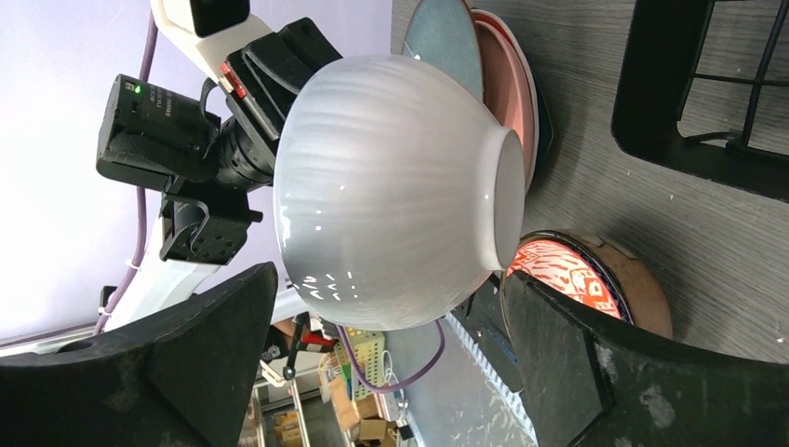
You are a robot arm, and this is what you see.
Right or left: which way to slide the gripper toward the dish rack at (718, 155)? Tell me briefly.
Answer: Looks like right.
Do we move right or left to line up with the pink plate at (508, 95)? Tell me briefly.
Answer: Right for the pink plate at (508, 95).
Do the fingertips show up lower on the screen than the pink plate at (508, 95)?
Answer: Yes.
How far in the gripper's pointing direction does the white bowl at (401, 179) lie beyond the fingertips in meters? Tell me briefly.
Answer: Close to 0.007 m.
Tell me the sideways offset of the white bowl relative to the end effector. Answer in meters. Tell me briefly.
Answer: 0.005 m to the right, approximately.
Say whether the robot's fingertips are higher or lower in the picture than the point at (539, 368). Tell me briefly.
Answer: The robot's fingertips are higher in the picture.
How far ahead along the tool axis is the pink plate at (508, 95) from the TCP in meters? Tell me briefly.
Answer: Something like 0.196 m.
